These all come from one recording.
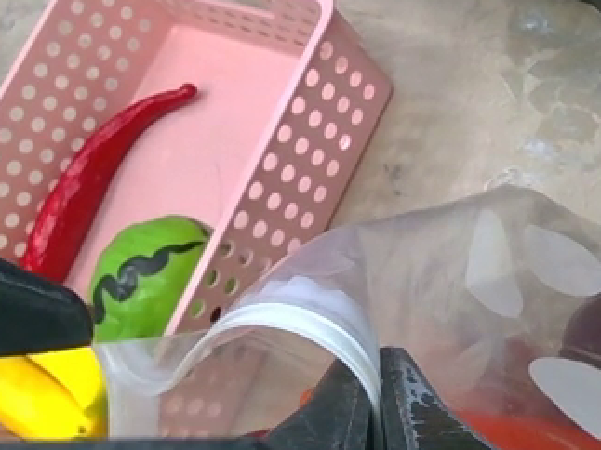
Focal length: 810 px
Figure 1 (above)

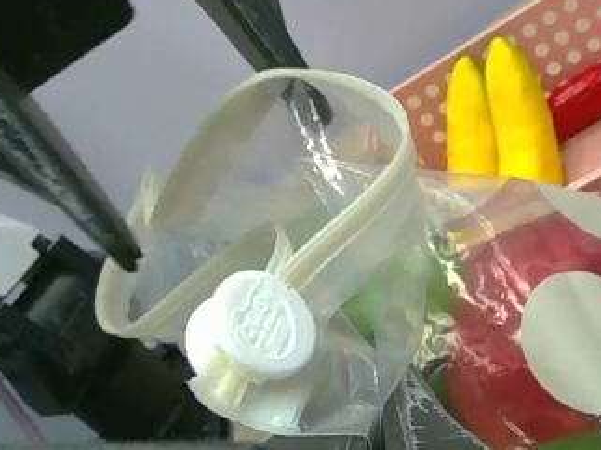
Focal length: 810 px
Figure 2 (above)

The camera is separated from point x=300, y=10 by 74.9 centimetres.
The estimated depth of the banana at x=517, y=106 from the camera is 46.9 centimetres.
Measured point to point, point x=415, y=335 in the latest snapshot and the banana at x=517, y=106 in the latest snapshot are 36.7 centimetres apart.
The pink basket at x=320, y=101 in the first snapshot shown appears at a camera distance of 38.7 centimetres.
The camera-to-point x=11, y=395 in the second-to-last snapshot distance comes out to 46.3 centimetres.
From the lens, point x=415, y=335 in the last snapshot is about 13.0 centimetres away.
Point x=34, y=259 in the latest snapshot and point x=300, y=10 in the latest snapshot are 35.8 centimetres apart.
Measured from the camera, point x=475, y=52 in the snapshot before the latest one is 42.0 centimetres away.
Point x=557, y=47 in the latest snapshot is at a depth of 50.5 centimetres.
